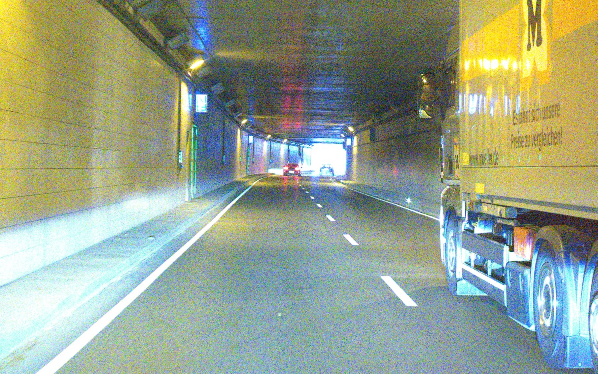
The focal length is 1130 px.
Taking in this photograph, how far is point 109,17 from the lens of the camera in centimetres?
1744

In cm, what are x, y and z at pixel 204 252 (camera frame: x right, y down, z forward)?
(-159, 109, 1898)

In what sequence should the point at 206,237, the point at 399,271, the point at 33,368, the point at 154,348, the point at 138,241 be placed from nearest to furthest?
1. the point at 33,368
2. the point at 154,348
3. the point at 399,271
4. the point at 138,241
5. the point at 206,237

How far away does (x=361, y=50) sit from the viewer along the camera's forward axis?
1226 inches

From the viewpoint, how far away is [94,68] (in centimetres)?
1626

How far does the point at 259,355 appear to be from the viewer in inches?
363

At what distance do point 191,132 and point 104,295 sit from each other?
1953 cm

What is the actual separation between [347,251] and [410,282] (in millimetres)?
4912

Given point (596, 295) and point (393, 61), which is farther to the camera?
point (393, 61)

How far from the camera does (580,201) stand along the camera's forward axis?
780cm

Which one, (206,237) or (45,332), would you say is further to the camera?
(206,237)

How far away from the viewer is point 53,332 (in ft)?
33.0

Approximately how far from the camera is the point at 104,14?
17.1 meters

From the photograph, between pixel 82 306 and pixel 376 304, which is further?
pixel 376 304

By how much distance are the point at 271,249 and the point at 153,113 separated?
15.6 ft

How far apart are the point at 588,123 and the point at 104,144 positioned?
11057 mm

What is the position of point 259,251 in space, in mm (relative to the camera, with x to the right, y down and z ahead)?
(-676, 1104, 19500)

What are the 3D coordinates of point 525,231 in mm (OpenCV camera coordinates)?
(2004, 390, 10032)

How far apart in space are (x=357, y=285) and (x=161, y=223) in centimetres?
990

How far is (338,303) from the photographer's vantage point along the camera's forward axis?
12640mm

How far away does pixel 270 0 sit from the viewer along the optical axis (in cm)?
2173

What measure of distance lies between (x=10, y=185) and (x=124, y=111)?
7.78 m

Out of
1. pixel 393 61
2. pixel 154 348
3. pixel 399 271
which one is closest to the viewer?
pixel 154 348
